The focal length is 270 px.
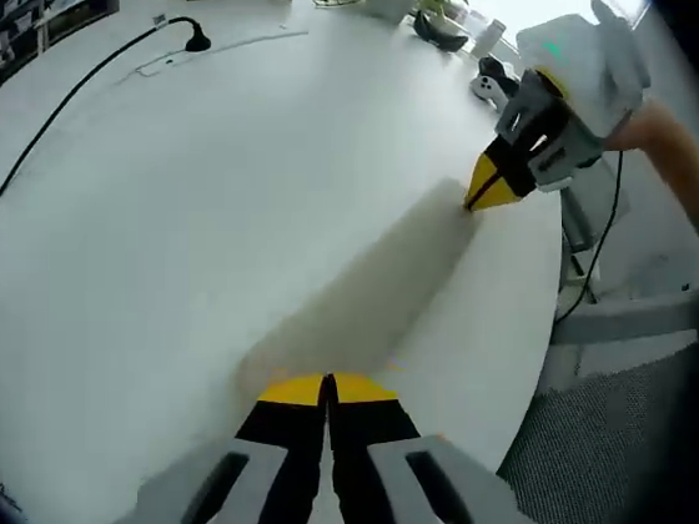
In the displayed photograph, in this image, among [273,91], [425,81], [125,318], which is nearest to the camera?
[125,318]

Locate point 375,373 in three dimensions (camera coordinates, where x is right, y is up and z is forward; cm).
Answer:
(1.7, -7.4, 16.3)

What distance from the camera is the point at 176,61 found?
210 mm

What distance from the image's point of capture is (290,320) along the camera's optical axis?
15.8 centimetres

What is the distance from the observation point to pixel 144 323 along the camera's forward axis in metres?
0.122

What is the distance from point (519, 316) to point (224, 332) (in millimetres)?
272

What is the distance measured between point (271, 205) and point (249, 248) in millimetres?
38

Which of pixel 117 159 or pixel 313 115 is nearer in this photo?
pixel 117 159

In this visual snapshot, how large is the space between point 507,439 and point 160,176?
0.381m

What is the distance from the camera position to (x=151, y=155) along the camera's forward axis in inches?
6.31

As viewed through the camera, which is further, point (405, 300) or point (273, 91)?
point (273, 91)

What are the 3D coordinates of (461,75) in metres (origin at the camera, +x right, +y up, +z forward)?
(0.286, 0.459, 0.495)

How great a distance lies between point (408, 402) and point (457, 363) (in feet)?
0.175

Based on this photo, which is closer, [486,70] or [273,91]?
[273,91]

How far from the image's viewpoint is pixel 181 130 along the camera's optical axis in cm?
17.8

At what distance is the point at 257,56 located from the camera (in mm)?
256

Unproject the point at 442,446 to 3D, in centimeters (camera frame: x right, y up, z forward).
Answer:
(2.7, -5.1, 5.7)

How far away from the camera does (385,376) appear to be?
16.5 cm

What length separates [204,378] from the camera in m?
0.126

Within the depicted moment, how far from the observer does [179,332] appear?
13.0 cm

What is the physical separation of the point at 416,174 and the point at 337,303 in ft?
0.523

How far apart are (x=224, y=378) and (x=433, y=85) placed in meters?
0.514

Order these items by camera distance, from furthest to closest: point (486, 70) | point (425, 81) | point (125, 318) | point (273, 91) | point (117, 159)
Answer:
point (486, 70)
point (425, 81)
point (273, 91)
point (117, 159)
point (125, 318)
